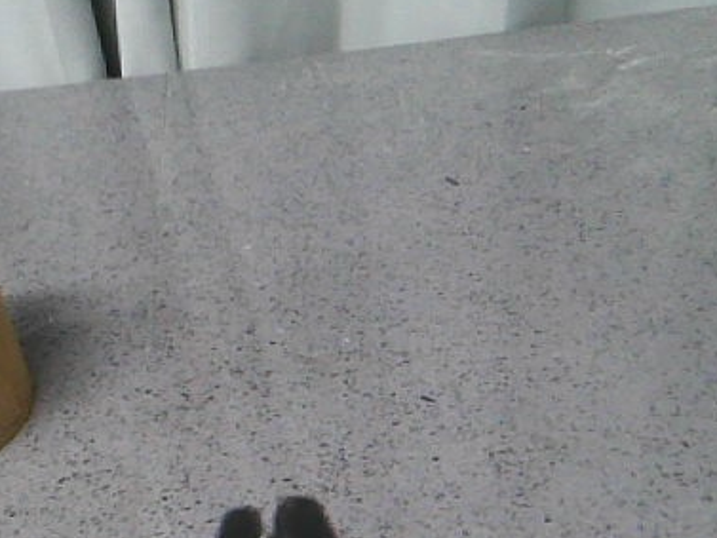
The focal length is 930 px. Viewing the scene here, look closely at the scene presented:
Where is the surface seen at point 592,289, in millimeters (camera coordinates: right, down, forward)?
(109, 10, 453)

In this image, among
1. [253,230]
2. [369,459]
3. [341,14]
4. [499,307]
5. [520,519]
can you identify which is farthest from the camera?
[341,14]

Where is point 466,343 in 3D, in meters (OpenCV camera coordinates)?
(0.048, 0.033, 0.425)

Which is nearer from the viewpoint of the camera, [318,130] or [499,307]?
[499,307]

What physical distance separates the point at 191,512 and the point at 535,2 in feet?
1.616

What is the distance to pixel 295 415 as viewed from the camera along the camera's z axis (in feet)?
1.285

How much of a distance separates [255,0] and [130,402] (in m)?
0.363

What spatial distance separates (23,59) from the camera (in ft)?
2.166

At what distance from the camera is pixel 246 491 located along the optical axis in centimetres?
35.9

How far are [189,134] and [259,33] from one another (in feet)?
0.413

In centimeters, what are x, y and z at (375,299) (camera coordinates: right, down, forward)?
(0.8, 1.5, 45.3)

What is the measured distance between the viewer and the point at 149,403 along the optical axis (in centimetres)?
39.9

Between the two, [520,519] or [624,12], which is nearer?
[520,519]

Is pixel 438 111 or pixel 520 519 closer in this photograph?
pixel 520 519

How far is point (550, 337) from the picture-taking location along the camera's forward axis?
1.400 ft

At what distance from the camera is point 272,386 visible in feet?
1.332

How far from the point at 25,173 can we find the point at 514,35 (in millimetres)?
352

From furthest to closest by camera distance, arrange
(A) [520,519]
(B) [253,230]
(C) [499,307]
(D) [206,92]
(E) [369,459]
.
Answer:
(D) [206,92]
(B) [253,230]
(C) [499,307]
(E) [369,459]
(A) [520,519]

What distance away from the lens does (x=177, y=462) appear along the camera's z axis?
0.371 meters

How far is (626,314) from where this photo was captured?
1.434 ft

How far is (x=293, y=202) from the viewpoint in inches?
20.72

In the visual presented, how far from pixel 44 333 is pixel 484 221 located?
232 mm

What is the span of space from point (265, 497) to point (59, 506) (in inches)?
3.18
